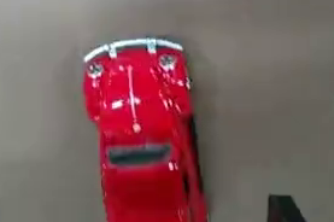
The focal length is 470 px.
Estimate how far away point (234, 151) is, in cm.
21.5
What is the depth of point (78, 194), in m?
0.23
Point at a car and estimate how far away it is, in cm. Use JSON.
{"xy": [140, 160], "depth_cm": 18.6}
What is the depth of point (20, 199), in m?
0.23
